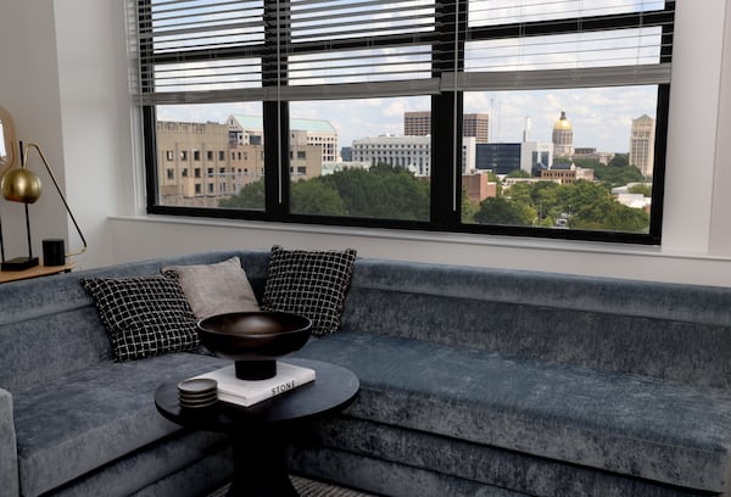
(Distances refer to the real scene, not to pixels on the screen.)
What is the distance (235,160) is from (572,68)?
204 cm

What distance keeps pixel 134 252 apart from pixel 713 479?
358 centimetres

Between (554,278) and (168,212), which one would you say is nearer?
(554,278)

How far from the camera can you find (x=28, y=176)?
3.53 meters

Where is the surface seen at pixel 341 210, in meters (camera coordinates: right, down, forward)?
(-0.13, -0.21, 3.87)

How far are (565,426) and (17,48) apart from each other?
151 inches

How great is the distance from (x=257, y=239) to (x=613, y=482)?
2446 millimetres

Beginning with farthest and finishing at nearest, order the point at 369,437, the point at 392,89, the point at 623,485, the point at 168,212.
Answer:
the point at 168,212 → the point at 392,89 → the point at 369,437 → the point at 623,485

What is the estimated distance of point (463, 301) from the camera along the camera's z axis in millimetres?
2957

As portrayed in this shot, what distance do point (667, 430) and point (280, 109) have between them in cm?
271

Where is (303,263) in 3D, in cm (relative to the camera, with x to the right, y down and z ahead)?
(-28, 7, 320)

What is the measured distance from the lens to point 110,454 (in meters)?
2.11

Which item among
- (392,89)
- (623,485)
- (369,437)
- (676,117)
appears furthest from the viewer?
(392,89)

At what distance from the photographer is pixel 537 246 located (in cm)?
318

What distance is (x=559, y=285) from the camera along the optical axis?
2.79 m

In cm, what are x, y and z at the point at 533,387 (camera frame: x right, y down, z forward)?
(57, 47, 238)

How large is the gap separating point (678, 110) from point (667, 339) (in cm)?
98

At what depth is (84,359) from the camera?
2650 millimetres

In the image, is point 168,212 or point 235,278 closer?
point 235,278

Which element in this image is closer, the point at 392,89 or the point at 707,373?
the point at 707,373

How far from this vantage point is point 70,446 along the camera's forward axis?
1994 millimetres

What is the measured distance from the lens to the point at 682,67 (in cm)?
287

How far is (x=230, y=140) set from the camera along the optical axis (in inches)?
166
